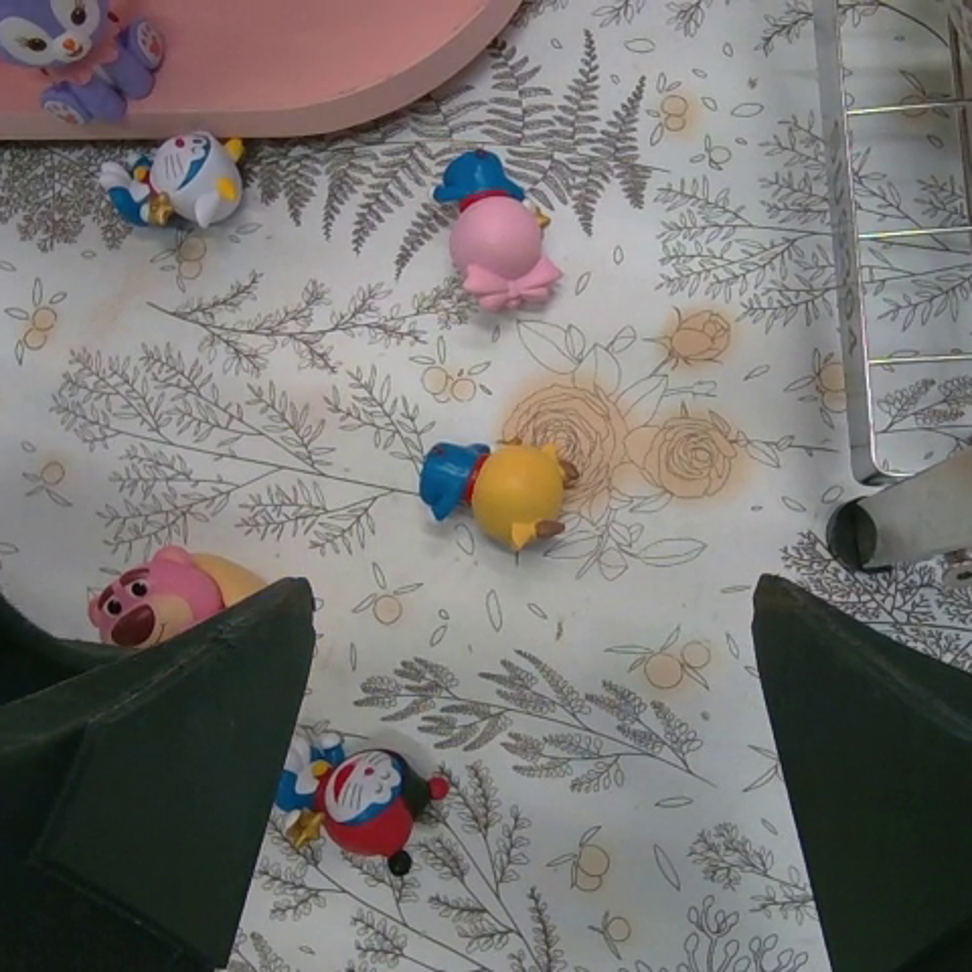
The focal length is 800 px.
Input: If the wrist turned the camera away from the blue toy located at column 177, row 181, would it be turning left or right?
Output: right
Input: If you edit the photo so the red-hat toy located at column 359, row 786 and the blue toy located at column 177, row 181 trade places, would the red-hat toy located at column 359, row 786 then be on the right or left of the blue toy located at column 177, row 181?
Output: left
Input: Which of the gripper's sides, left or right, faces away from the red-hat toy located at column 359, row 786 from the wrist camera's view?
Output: right
